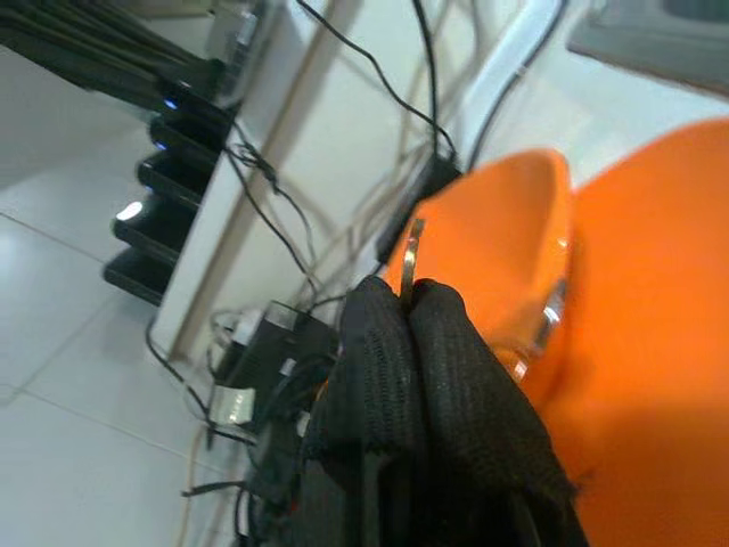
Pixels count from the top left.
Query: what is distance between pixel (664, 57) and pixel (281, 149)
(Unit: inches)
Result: Roughly 15.7 in
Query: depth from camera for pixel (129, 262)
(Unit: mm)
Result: Roughly 721 mm
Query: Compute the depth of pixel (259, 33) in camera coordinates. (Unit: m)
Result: Roughly 0.431 m
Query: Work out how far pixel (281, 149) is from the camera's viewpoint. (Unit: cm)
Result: Roughly 55.0 cm
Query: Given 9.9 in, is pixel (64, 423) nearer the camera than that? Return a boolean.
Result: False
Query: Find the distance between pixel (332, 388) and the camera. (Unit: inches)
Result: Roughly 2.7 in
